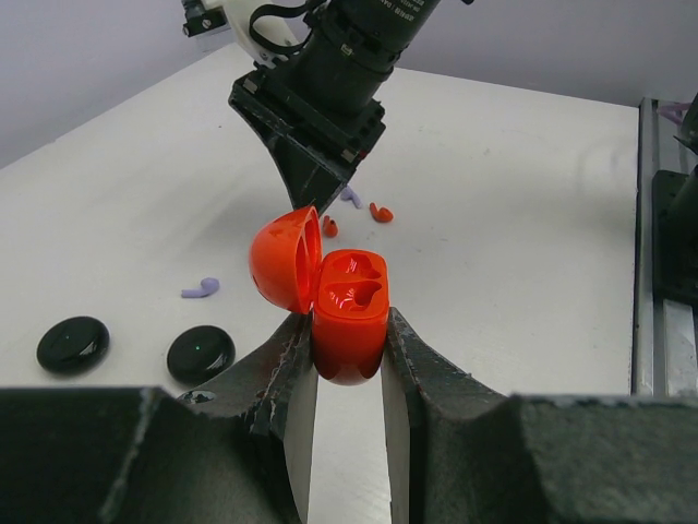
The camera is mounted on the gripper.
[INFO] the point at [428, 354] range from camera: 100mm
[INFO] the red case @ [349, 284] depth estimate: 125mm
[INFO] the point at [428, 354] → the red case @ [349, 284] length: 34mm
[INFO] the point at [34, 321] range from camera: 356mm
